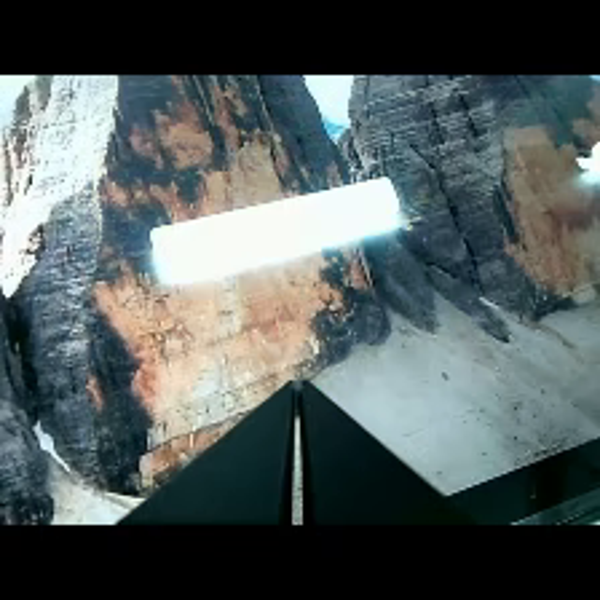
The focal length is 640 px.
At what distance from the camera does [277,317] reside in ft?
1.788

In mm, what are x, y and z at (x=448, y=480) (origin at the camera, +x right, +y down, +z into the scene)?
(138, 141, 530)

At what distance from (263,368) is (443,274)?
0.186m

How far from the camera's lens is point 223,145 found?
0.558 meters

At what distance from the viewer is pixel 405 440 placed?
53.5 centimetres

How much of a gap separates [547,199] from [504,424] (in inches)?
8.83

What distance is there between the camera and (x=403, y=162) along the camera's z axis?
603mm

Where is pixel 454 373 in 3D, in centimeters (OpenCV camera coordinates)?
(15.0, 5.5, 55.7)

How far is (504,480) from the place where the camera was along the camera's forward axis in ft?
1.766

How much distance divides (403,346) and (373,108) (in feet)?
0.758

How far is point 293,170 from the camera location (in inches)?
22.81

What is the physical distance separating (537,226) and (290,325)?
259 mm

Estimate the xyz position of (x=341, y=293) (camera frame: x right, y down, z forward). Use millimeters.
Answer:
(53, -14, 560)

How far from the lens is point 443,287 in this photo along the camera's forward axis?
22.72 inches

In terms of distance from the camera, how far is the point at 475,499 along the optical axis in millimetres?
529

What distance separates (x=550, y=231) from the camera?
60.9 cm

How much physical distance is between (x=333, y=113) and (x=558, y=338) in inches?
11.48

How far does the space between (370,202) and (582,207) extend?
0.696 ft
